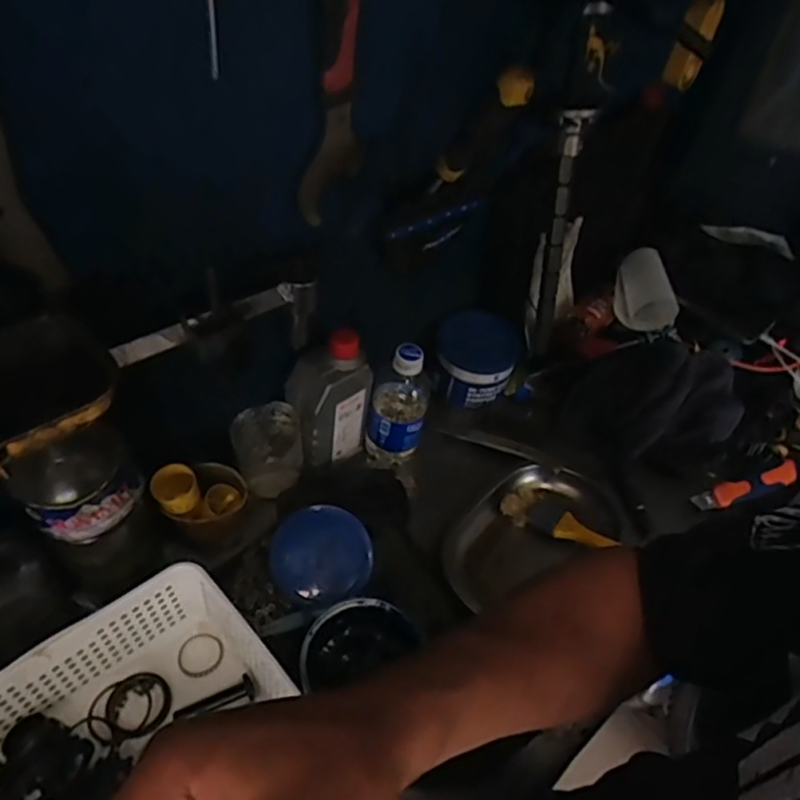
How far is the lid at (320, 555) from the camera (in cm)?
63.0
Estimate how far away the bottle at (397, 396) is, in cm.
70.0
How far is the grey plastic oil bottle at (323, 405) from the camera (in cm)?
67.1
